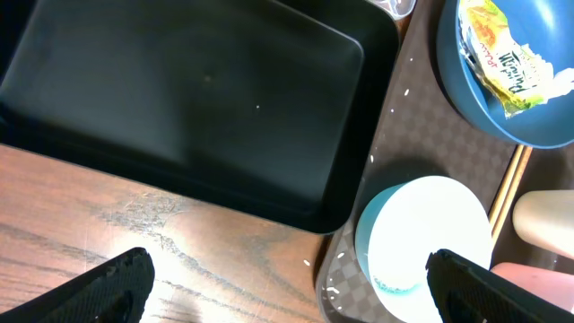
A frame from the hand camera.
Robot: what's my move to the bowl at pixel (541, 21) in my own frame, on all axes?
Options: 27.7 cm to the right / 7.1 cm down / 28.3 cm forward | 27.7 cm to the left / 7.1 cm up / 28.3 cm forward | 27.7 cm to the right / 7.1 cm up / 28.3 cm forward | 27.7 cm to the left / 7.1 cm down / 28.3 cm forward
27.7 cm to the right / 7.1 cm up / 28.3 cm forward
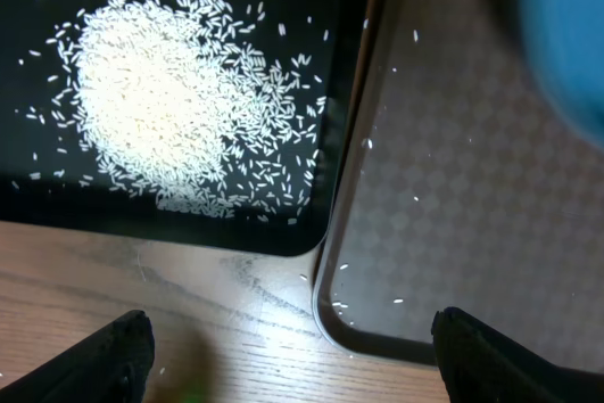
Robot: what's my move to the black tray at pixel (6, 21) in my own frame, on all axes?
Options: 18.1 cm to the left / 7.1 cm up / 18.9 cm forward | 18.1 cm to the left / 7.1 cm down / 18.9 cm forward | 18.1 cm to the right / 7.1 cm down / 18.9 cm forward | 18.1 cm to the right / 7.1 cm up / 18.9 cm forward
18.1 cm to the left / 7.1 cm up / 18.9 cm forward
